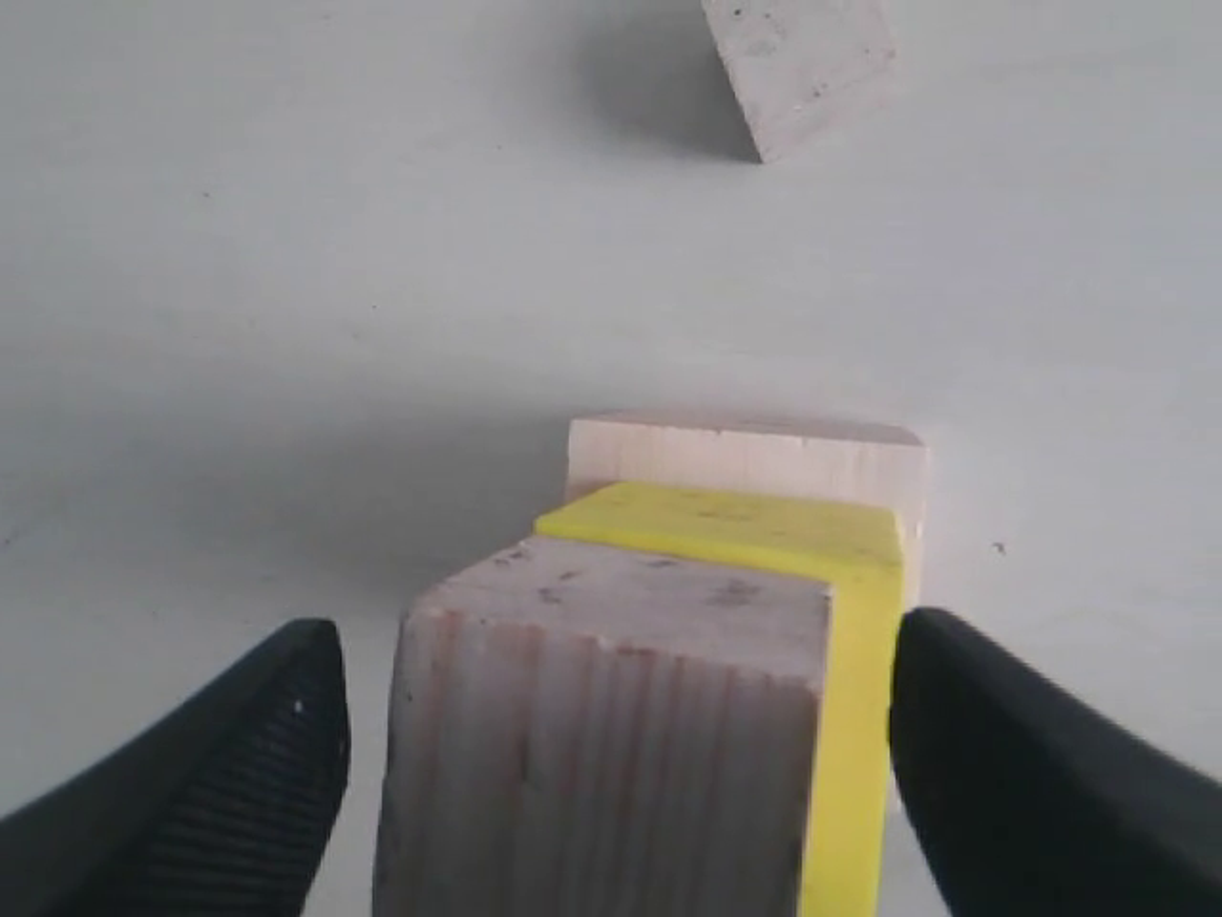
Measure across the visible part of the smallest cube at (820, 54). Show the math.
Real size ≈ 4.1 cm
Edge pixels: (730, 84), (891, 31)
Apparent size = sqrt((891 - 730)^2 + (84 - 31)^2) = 169 px
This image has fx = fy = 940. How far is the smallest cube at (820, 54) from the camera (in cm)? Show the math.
Depth = focal length * real size / apparent size = 940 * 4.1 / 169 = 22.8 cm
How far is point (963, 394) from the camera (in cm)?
27.1
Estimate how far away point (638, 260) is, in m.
0.29
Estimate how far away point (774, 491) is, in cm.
20.5
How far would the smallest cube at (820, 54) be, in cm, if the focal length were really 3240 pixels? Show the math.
Depth = focal length * real size / apparent size = 3240 * 4.1 / 169 = 78.6 cm
